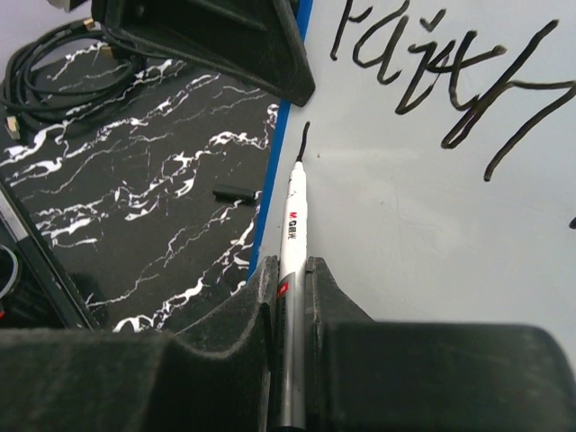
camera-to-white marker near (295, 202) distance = 6.6 in
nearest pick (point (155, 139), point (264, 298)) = Point (264, 298)
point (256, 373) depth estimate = 2.5 in
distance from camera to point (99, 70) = 20.3 in
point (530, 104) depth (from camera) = 4.8 in
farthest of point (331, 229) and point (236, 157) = Point (236, 157)
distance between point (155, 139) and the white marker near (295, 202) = 13.3 in
